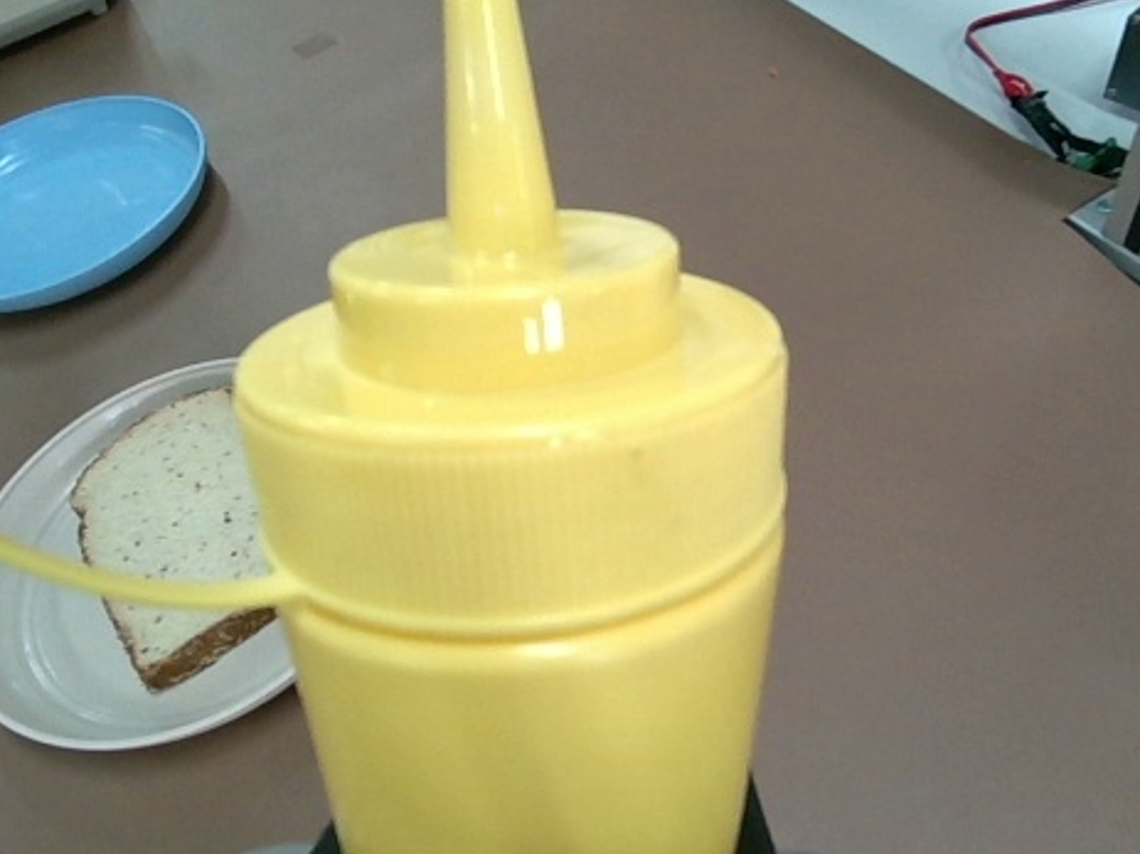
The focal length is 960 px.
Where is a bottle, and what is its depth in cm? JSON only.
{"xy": [515, 444], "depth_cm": 8.2}
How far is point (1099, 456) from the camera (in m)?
0.408
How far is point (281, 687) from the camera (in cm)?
36.7
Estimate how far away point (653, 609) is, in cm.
9.0
